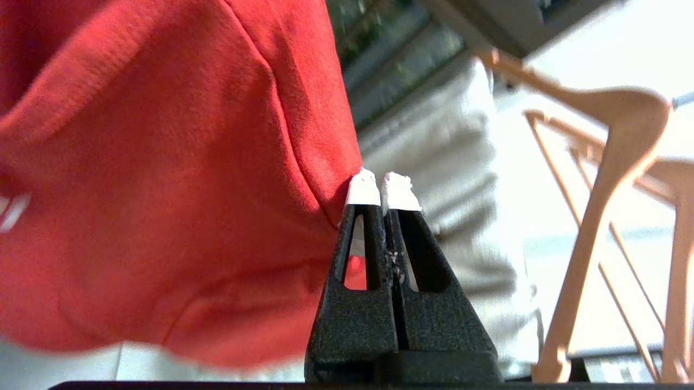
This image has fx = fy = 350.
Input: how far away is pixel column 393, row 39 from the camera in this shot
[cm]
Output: approximately 78 cm
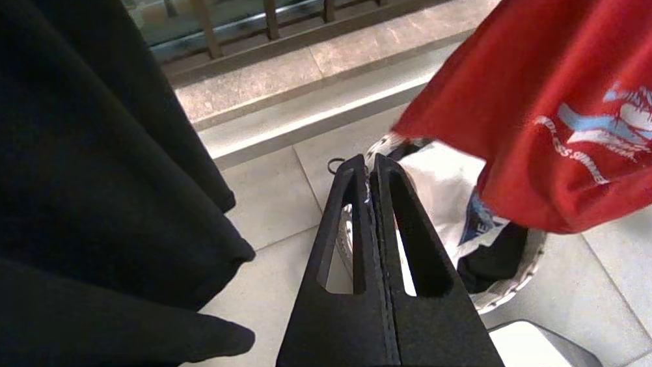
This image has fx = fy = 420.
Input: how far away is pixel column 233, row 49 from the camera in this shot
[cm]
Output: approximately 90 cm
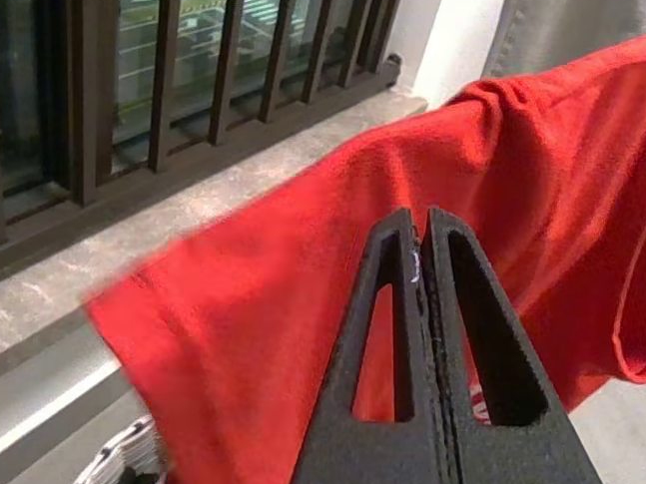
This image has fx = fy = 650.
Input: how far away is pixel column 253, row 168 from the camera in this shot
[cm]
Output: approximately 111 cm
